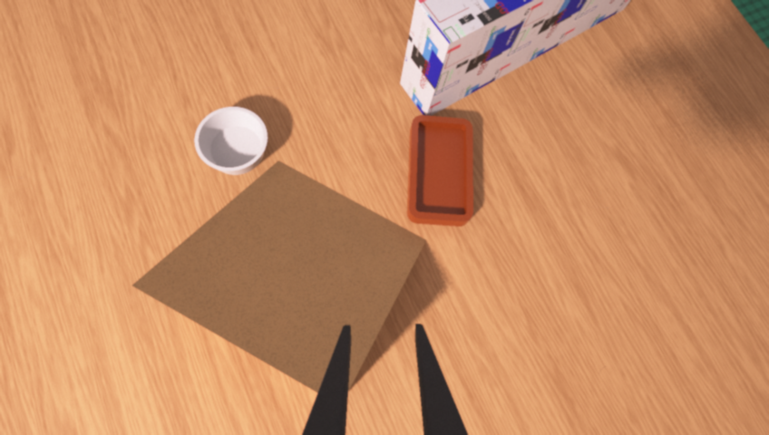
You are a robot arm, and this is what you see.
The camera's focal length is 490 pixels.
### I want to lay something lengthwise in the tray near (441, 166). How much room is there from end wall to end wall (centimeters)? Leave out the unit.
7.8

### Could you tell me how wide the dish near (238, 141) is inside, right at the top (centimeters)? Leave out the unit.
4.8

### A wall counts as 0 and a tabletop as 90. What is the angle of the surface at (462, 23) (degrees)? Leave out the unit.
90

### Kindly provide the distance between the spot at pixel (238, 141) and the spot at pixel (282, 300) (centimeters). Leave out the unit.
15.4

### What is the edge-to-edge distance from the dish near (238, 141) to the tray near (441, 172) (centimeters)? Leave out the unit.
11.1

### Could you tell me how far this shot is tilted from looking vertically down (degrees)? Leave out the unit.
18

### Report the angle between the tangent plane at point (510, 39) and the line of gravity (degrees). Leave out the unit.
0

